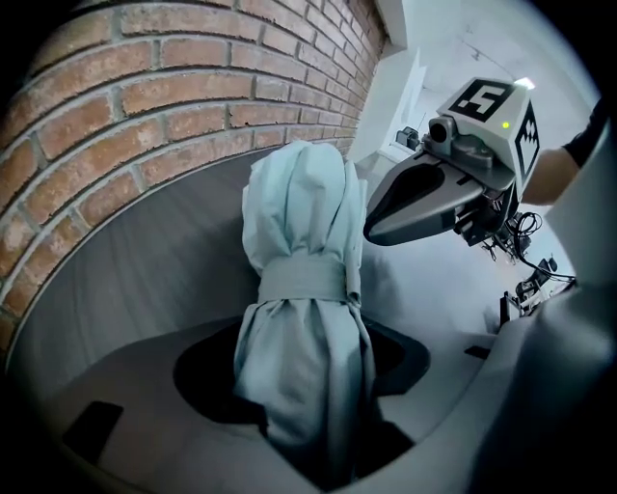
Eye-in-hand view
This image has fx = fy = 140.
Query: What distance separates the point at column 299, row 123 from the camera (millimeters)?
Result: I'd say 374 millimeters.
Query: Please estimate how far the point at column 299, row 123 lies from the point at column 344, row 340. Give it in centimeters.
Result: I get 52.9 centimeters.
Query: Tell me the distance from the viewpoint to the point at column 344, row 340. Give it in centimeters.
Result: Approximately 6.8 centimeters.
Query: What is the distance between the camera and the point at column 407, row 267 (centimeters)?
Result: 17.5 centimeters.
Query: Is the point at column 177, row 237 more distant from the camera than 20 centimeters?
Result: nope
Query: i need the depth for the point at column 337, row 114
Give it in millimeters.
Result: I'd estimate 512 millimeters.
